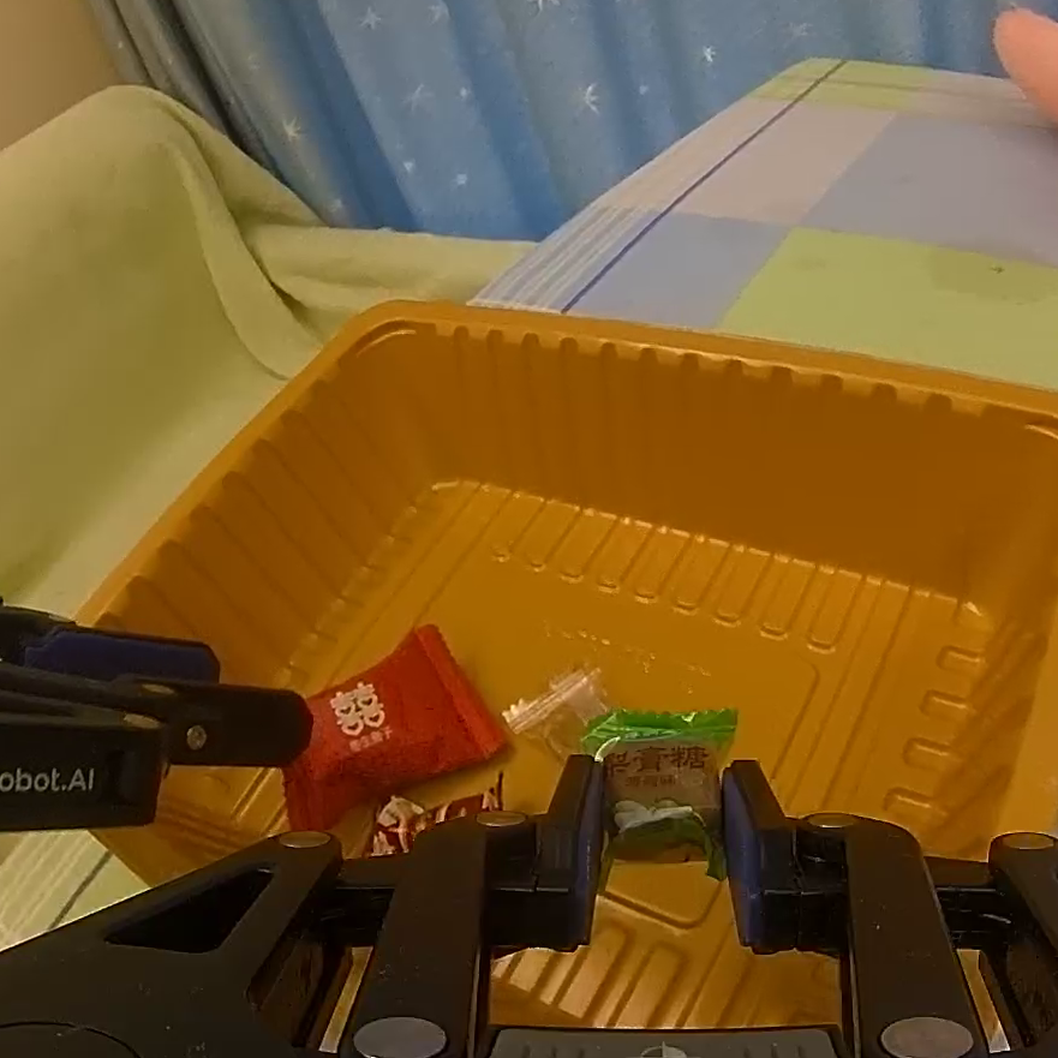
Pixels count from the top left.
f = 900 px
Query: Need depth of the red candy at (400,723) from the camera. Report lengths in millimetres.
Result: 247 millimetres
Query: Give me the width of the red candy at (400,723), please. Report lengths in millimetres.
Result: 35 millimetres
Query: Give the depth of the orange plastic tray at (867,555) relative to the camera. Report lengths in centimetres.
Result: 27.2 centimetres
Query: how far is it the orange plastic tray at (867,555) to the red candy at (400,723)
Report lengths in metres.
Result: 0.148 metres
